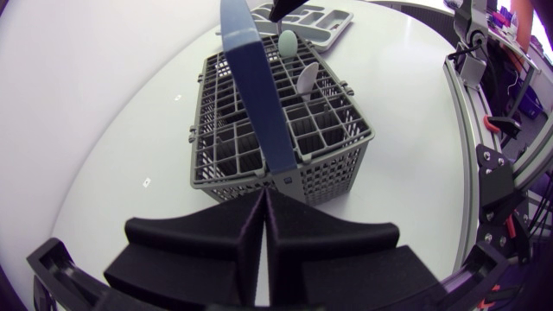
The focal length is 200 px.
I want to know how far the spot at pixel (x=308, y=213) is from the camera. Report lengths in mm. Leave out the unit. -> 63
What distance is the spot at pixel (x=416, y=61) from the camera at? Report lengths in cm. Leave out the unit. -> 34.5
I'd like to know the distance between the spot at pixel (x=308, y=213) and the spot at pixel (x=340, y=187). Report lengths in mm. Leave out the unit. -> 153
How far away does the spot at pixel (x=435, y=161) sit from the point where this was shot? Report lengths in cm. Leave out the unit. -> 21.2
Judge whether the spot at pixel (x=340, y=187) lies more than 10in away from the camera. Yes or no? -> no
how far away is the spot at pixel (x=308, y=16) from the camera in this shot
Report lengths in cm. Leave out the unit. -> 50.0
